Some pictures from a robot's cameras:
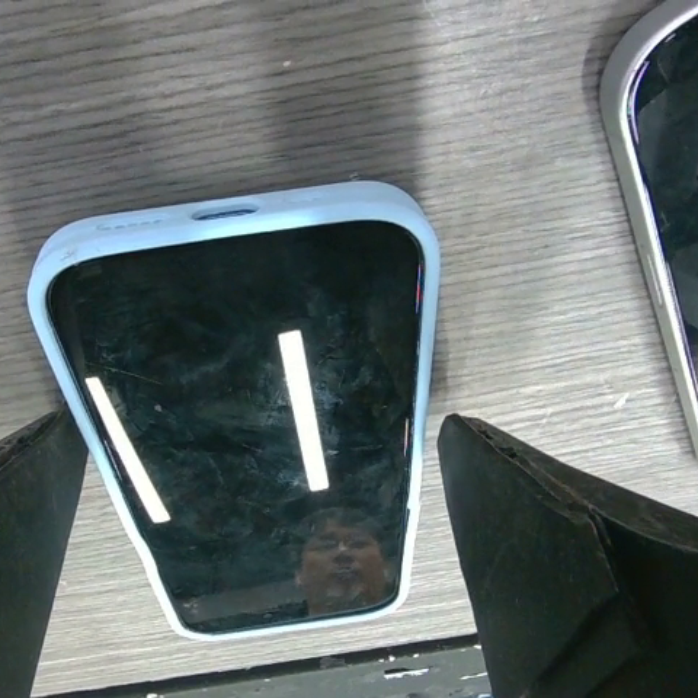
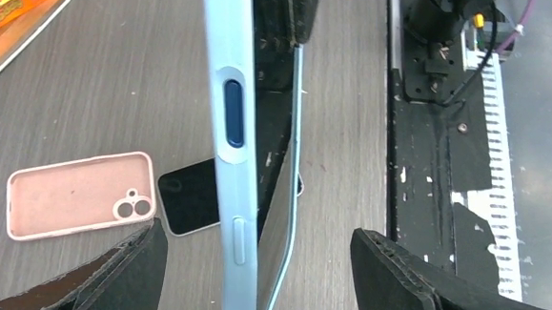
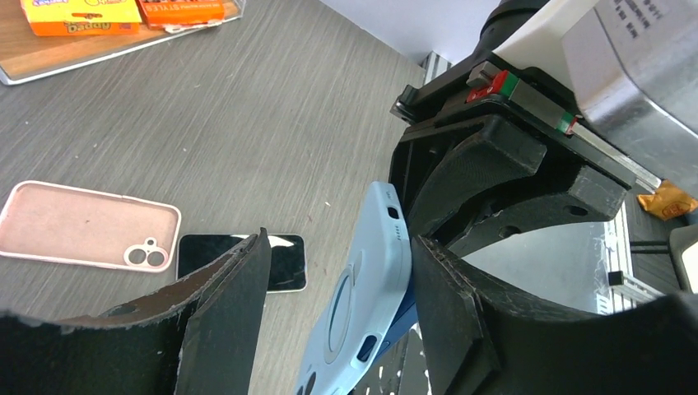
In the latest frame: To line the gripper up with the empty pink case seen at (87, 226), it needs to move 10.4 inches left.
